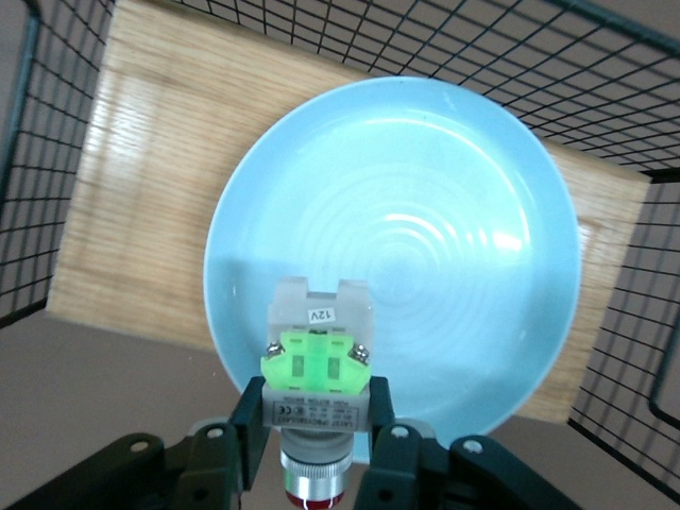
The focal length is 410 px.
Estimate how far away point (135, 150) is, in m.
0.185
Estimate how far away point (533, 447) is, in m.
0.423
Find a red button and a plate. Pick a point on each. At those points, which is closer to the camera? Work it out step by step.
Red button: at (317, 372), depth: about 13.9 cm
Plate: at (425, 213), depth: about 20.4 cm
Depths: 13.9 < 20.4
Answer: red button
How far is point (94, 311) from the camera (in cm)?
19.4
